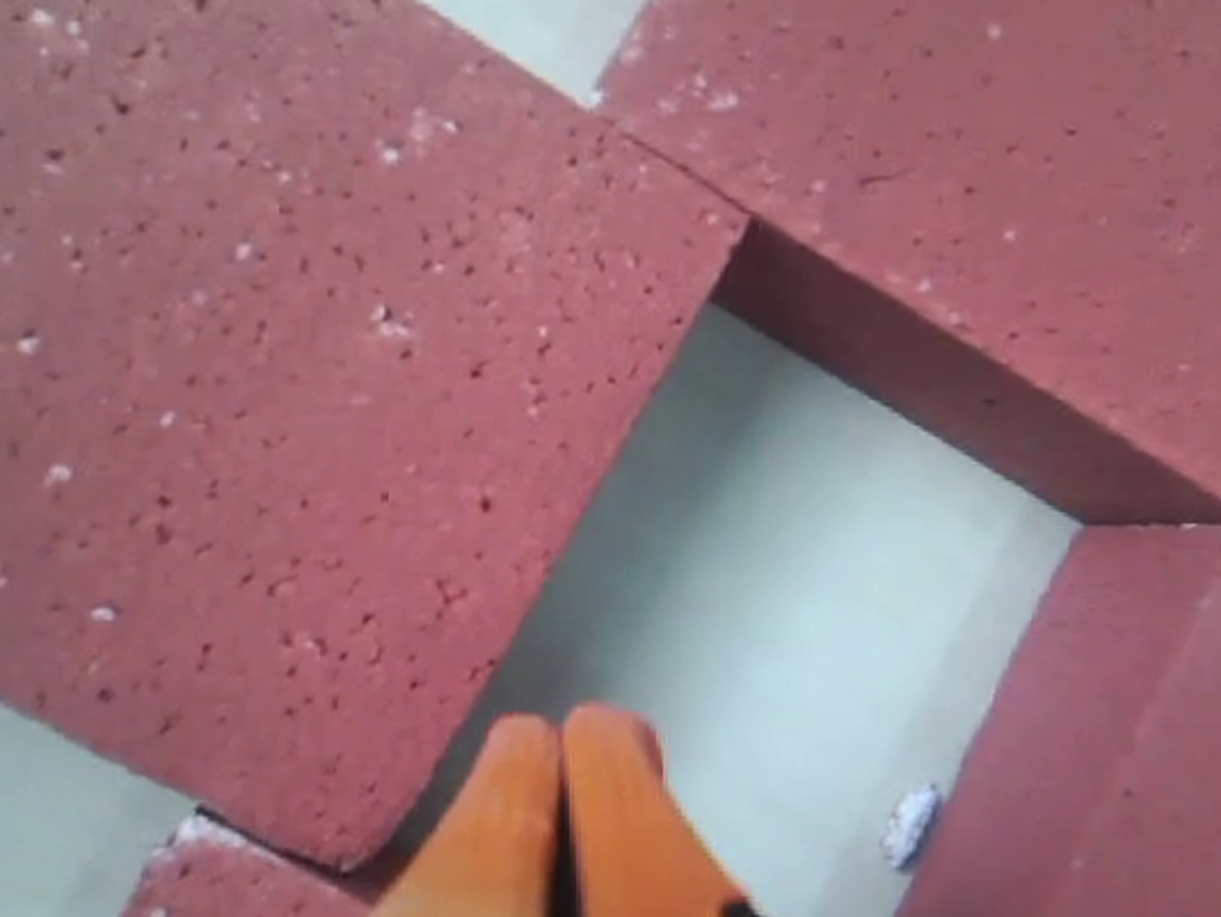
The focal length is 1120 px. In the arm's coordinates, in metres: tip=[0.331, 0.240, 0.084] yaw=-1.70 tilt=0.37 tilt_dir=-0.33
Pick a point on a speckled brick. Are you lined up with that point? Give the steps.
Speckled brick: pixel (268, 319)
Where the gripper would land: (521, 669)
Gap right in the picture ≈ -0.041 m
Gap up in the picture ≈ 0.057 m
Picture right, in the arm's axes = (cos(yaw), sin(yaw)) = (cos(-1.70), sin(-1.70)) = (-0.129, -0.992)
Picture up, in the arm's axes = (-sin(yaw), cos(yaw)) = (0.992, -0.129)
Move = gap right × picture right + gap up × picture up = -0.041 × (-0.129, -0.992) + 0.057 × (0.992, -0.129) = (0.062, 0.033) m
Target = tip + move = (0.331, 0.240) + (0.062, 0.033) = (0.393, 0.273) m
Length of the move = √(0.062² + 0.033²) = 0.070 m
Lined up (within 0.02 m)? 0.070 ≥ 0.02, so no
